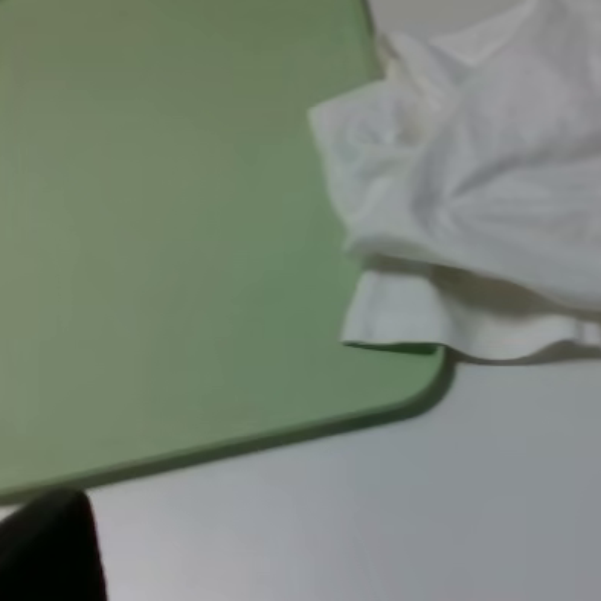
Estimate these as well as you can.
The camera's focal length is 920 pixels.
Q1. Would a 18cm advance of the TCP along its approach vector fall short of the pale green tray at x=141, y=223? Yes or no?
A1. Yes

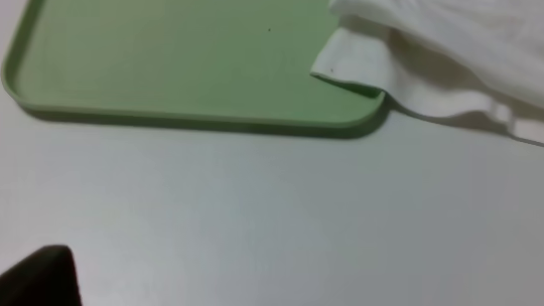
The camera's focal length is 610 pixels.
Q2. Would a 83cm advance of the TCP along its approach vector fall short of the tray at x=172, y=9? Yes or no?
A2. No

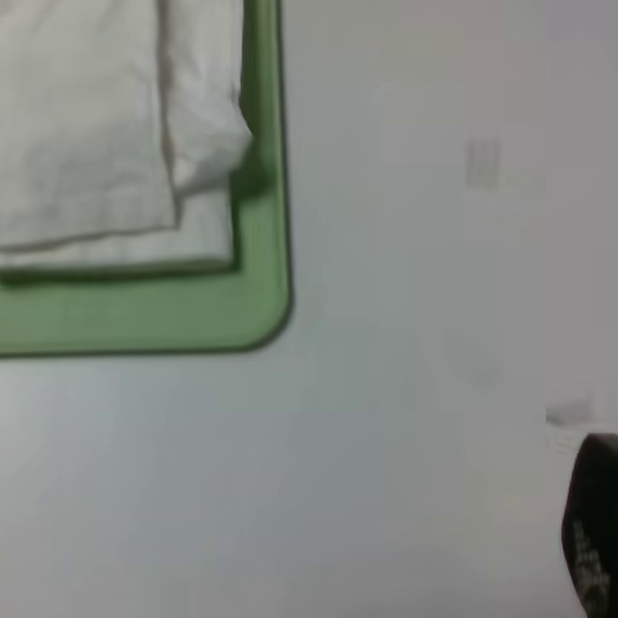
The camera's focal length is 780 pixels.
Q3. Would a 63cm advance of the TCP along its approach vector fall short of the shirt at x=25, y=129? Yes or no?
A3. No

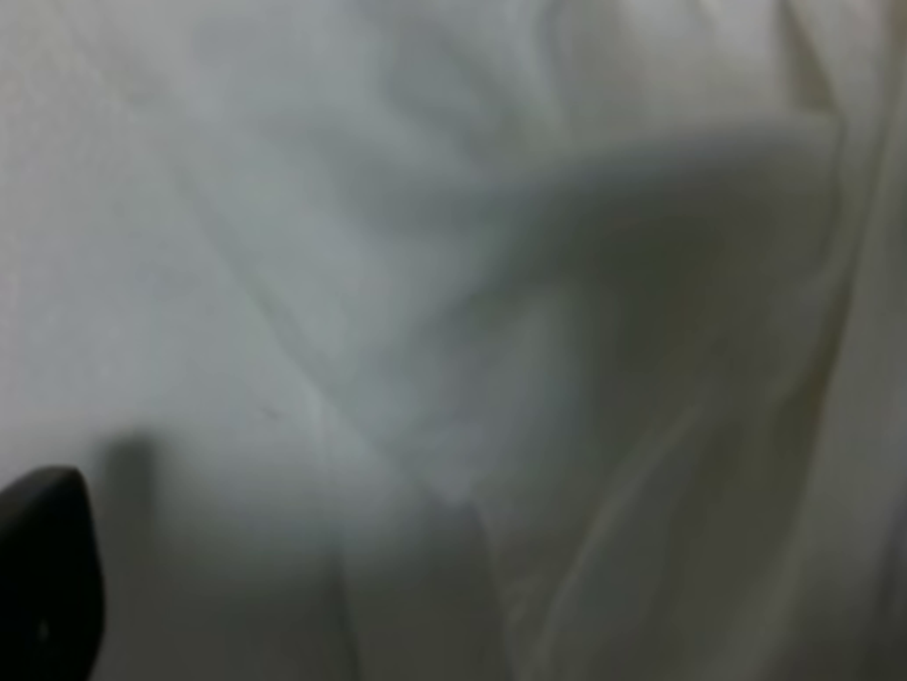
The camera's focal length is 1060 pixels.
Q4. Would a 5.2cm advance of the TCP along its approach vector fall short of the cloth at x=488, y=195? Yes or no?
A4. No

